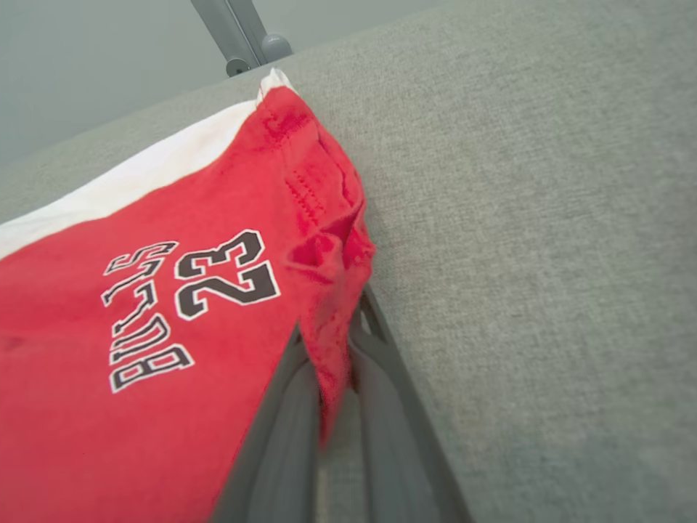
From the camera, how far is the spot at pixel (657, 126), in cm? 12.4 cm
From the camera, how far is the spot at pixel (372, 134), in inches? 6.2 in
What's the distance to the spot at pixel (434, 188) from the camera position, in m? 0.134 m
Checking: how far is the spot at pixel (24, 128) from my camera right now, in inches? 22.3 in
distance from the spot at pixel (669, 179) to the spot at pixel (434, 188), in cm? 7.1 cm
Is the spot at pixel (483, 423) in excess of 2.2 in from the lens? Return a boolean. True
